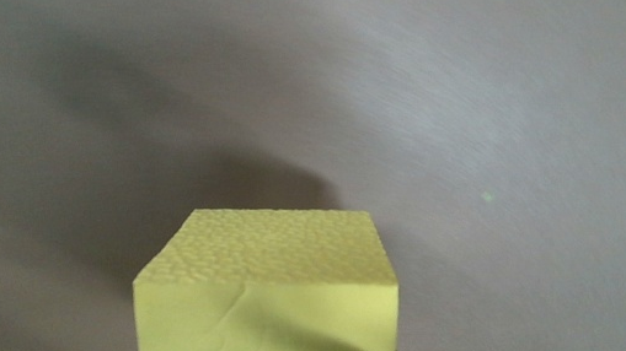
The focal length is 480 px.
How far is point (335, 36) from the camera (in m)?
0.177
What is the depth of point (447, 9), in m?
0.175
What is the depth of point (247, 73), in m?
0.180
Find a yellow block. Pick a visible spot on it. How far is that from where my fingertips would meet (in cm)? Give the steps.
Where the fingertips would meet: at (280, 335), depth ≈ 16.4 cm
Yellow block: at (266, 307), depth ≈ 10.5 cm
Ahead = object depth − fingertip depth = 10.5 − 16.4 = -5.9 cm
Right of the fingertips ≈ 0.1 cm
Down from the fingertips ≈ -2.8 cm
Straight-line distance = √(ahead² + right² + down²) = √((-5.9)² + 0.1² + (-2.8)²) = 6.5 cm
